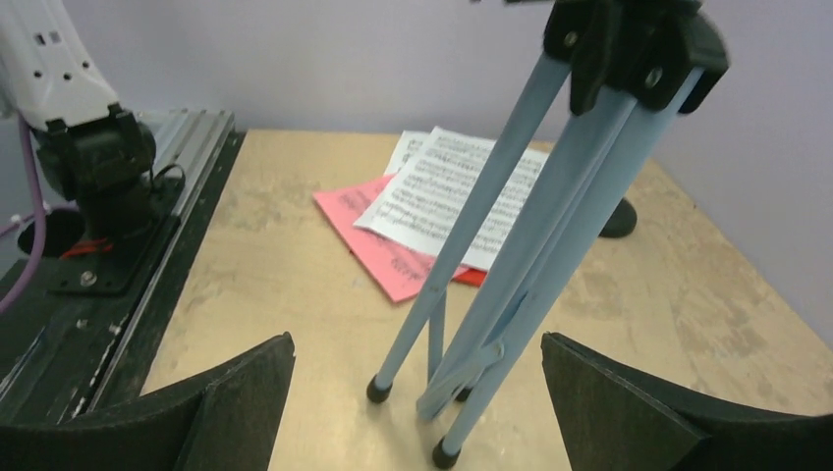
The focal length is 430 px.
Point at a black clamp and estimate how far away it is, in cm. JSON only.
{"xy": [632, 43], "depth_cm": 13.8}
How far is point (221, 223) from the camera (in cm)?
52.0
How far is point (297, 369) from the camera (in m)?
0.386
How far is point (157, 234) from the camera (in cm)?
48.8
